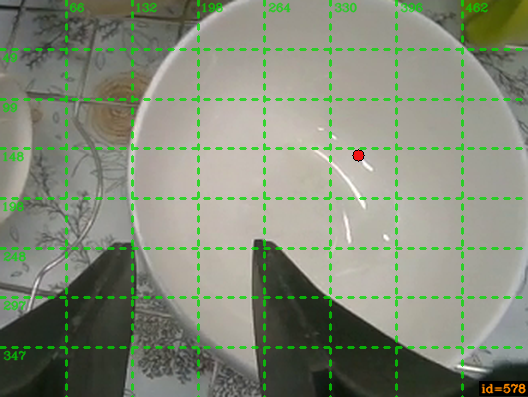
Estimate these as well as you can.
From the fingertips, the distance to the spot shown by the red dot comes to 87 millimeters.
